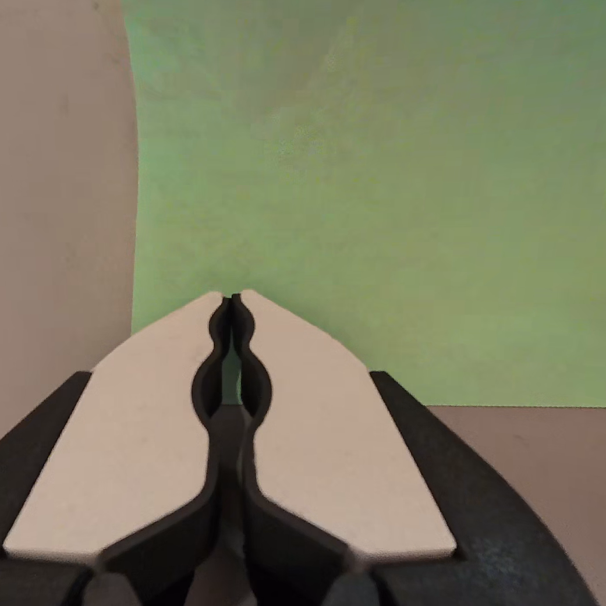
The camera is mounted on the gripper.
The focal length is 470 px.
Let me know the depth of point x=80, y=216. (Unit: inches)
Roughly 6 inches
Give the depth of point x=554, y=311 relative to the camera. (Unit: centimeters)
Roughly 16 centimeters
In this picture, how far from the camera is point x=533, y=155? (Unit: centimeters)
Roughly 17 centimeters
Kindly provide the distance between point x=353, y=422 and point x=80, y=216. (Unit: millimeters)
Roughly 113 millimeters
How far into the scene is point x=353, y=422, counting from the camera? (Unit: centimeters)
Roughly 8 centimeters
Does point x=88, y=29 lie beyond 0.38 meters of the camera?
No
